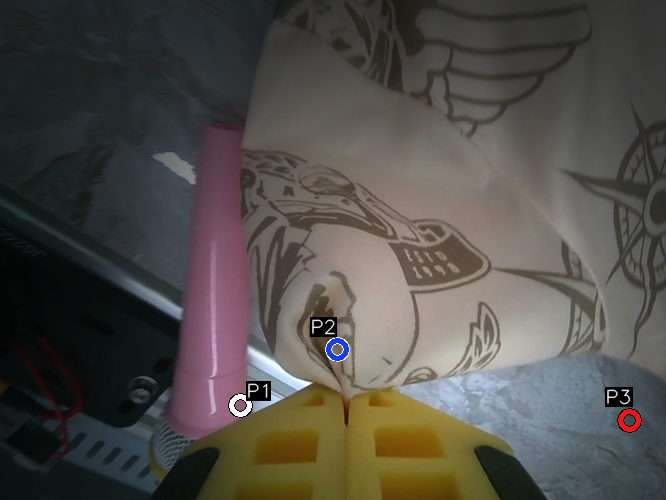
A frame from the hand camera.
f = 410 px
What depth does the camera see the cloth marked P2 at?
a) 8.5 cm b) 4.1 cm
a)
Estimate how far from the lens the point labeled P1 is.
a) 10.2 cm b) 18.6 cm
b)
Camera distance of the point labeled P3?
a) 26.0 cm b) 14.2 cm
a)
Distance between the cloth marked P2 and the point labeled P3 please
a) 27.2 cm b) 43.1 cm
a)
